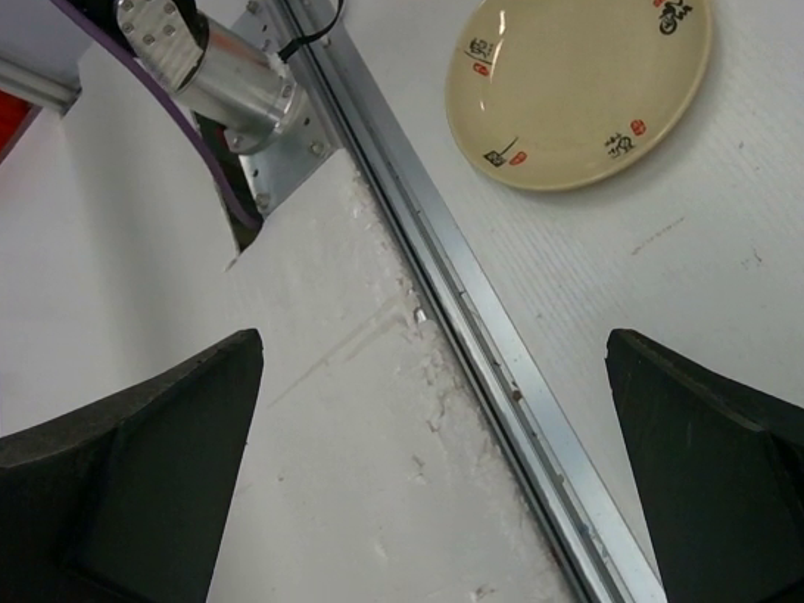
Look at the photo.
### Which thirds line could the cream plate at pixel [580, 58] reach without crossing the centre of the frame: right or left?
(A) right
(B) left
(A)

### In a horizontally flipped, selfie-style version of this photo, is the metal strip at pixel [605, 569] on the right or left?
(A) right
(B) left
(B)

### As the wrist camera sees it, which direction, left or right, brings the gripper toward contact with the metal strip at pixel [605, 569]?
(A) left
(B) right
(B)

